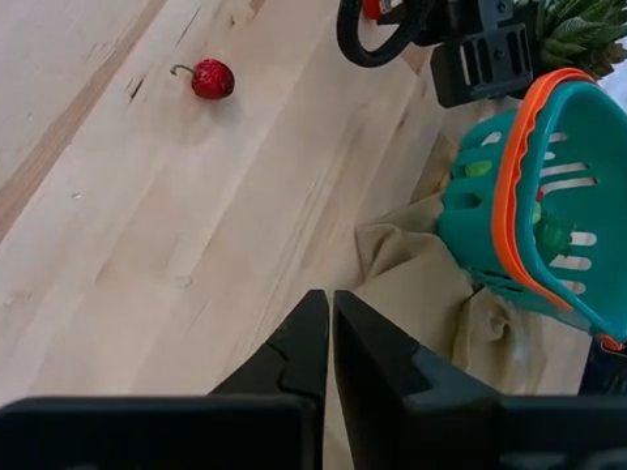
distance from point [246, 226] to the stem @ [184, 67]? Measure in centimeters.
around 9.5 centimeters
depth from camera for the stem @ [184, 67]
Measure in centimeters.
around 22.1 centimeters
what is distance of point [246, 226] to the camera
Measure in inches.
around 10.1 inches
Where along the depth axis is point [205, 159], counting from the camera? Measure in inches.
around 9.5 inches
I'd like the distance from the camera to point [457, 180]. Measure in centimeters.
around 35.6 centimeters
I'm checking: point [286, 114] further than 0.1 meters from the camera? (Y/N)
Y
